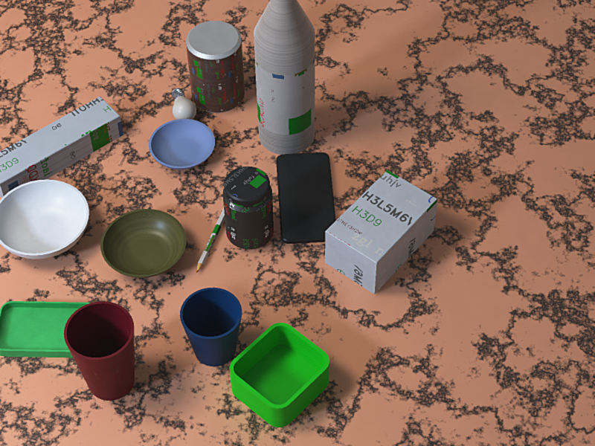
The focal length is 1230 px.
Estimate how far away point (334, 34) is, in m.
1.790
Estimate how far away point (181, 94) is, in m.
1.687
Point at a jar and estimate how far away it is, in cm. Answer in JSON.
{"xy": [248, 207], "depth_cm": 148.3}
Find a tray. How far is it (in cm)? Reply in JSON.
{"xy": [35, 328], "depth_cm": 147.4}
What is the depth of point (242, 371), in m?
1.423
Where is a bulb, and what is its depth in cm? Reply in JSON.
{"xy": [182, 105], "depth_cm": 166.1}
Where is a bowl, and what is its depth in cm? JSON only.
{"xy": [181, 143], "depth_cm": 165.5}
